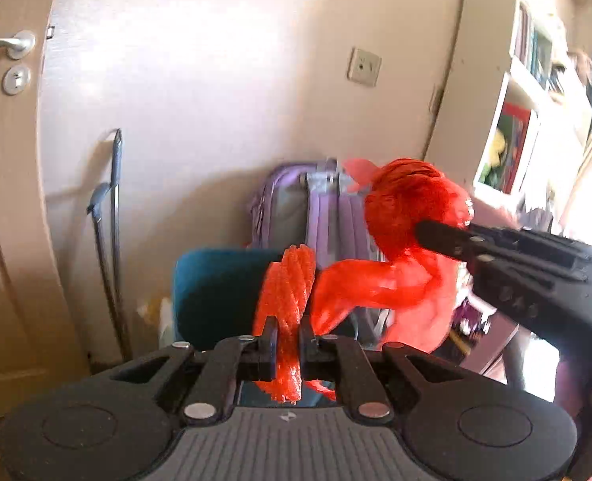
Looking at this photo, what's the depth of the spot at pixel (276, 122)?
62.4 centimeters.
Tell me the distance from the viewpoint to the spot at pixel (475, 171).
65.6 centimeters.
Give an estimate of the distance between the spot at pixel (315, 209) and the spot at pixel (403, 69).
46.0 centimeters.
